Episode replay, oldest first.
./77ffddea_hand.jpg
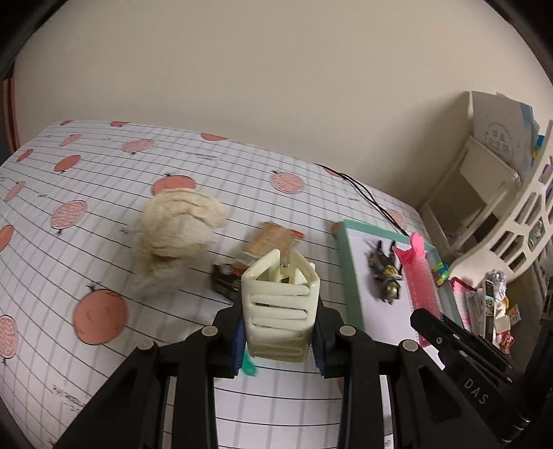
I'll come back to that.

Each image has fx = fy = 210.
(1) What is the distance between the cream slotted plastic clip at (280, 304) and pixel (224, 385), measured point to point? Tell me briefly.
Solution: That's roughly 132 millimeters.
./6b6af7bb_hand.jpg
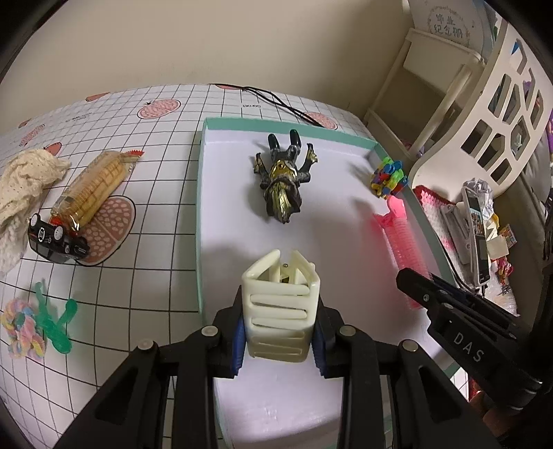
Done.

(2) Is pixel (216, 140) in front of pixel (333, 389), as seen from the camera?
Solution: No
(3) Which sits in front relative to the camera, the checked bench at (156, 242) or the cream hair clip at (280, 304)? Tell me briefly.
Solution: The cream hair clip, it seems.
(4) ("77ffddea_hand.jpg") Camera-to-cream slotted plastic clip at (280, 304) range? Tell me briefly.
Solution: Estimated at 84 millimeters.
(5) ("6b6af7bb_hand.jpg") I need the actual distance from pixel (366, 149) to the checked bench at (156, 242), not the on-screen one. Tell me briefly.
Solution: The distance is about 276 millimeters.
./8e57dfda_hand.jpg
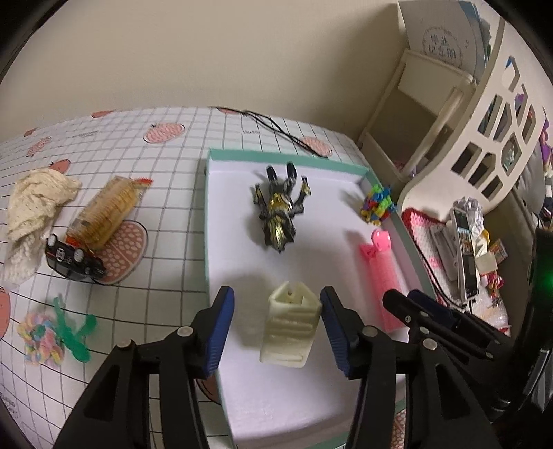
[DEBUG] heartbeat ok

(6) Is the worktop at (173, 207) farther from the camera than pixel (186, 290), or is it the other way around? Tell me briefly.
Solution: The worktop at (173, 207) is farther.
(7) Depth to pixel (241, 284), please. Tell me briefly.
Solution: Depth: 169 millimeters.
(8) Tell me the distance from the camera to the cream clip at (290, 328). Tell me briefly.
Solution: Close to 109 millimeters.
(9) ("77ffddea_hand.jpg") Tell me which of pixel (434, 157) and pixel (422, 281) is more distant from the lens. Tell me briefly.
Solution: pixel (434, 157)
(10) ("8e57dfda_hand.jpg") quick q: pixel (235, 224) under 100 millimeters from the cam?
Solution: No
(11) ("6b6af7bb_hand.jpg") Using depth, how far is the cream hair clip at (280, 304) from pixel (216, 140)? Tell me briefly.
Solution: I get 191 millimeters.
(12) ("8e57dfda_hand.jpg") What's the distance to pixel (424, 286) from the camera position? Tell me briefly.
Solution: It's 197 millimeters away.
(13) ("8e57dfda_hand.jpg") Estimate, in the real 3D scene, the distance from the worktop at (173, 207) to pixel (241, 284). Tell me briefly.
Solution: Approximately 106 millimeters.
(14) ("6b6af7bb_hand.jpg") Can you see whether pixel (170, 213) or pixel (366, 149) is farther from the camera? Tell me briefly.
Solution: Pixel (366, 149), it's more distant.
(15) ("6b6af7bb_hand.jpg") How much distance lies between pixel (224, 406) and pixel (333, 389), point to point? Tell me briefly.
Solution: 72 millimeters
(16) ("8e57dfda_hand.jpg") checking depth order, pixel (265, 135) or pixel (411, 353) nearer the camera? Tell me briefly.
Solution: Pixel (411, 353) sits closer.
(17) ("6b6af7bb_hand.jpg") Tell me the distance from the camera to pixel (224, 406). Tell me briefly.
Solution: Around 94 millimeters.
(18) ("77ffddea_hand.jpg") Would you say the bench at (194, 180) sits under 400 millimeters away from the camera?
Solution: Yes
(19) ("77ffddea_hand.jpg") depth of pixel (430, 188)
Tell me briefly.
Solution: 518 millimeters or so.
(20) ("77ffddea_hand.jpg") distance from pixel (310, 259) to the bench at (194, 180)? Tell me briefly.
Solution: Estimated: 217 millimeters.
